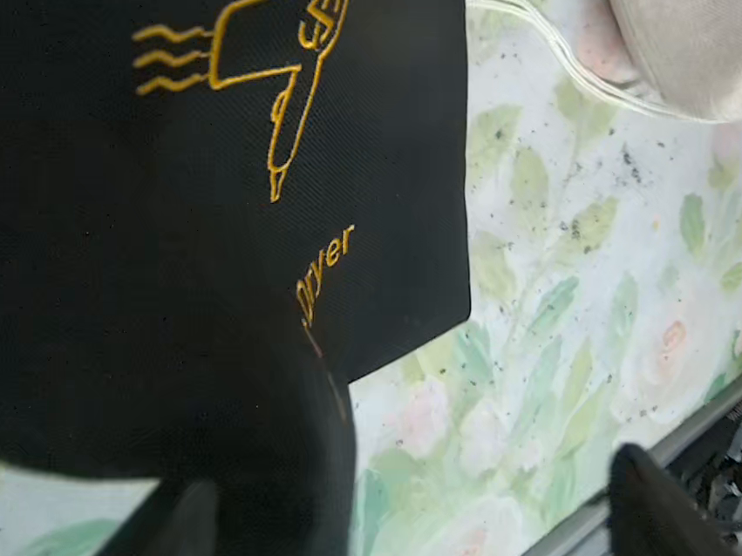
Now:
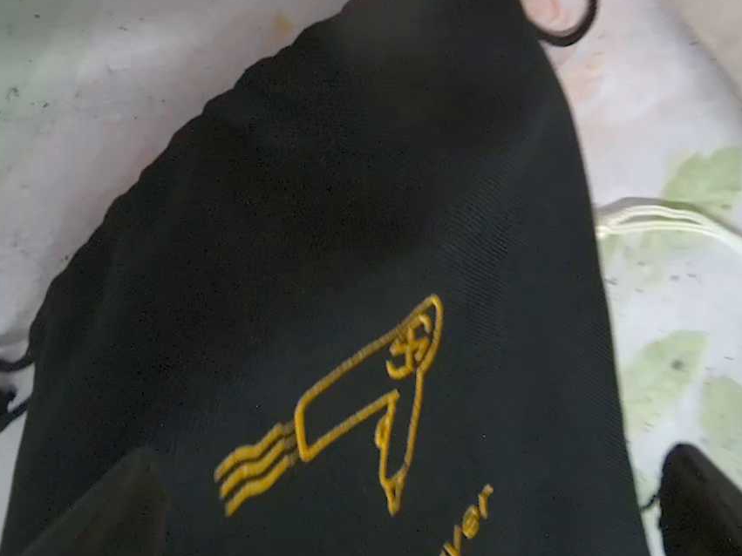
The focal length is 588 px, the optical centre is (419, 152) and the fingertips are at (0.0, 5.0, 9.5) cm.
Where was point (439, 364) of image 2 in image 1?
[335, 60]
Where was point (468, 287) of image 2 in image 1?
out of view
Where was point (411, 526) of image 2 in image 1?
[286, 227]
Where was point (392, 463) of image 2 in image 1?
[280, 148]
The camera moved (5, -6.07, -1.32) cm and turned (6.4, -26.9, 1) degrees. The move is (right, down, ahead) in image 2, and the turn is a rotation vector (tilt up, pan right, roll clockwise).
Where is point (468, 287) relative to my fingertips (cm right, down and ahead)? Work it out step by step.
In image 1: out of view, so can't triangulate
Depth ≈ 17.6 cm
Right of the camera ≈ 1.5 cm
Down from the camera ≈ 3.8 cm
Offset = (right, down, depth) - fingertips = (1.5, 3.8, 17.6) - (0.0, 5.0, 9.5) = (1.5, -1.2, 8.1) cm
Between the fingers? no
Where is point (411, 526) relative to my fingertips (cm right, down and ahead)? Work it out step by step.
In image 1: (286, 227)
Lens distortion: small, but non-square pixels can throw off triangulation
Depth ≈ 16.6 cm
Right of the camera ≈ -0.2 cm
Down from the camera ≈ 9.9 cm
Offset = (right, down, depth) - fingertips = (-0.2, 9.9, 16.6) - (0.0, 5.0, 9.5) = (-0.2, 4.9, 7.1) cm
Between the fingers? no
